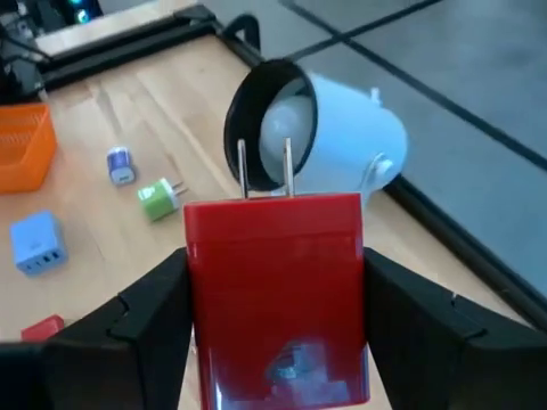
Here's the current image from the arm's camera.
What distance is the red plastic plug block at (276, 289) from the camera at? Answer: Roughly 9.1 centimeters.
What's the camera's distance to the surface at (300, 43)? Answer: Roughly 223.3 centimeters.
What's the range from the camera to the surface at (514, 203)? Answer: Roughly 151.9 centimeters.
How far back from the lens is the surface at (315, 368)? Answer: Roughly 9.3 centimeters.
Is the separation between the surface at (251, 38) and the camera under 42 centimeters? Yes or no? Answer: No.
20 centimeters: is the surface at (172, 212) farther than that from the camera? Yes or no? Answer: Yes.
